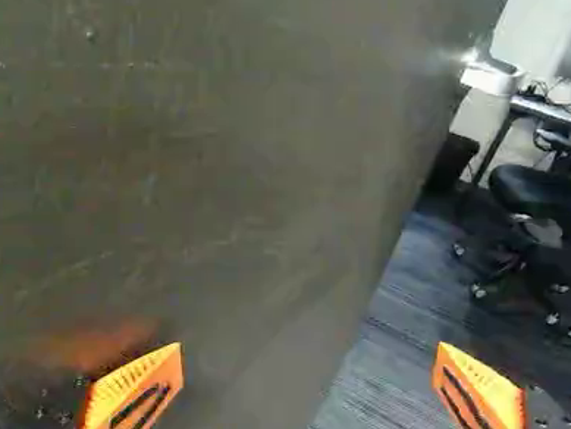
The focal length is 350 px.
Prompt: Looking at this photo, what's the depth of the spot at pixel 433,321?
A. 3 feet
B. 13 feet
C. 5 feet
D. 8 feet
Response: C

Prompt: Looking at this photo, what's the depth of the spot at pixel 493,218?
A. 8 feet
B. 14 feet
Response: A

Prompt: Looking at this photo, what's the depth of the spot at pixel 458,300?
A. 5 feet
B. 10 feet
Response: A

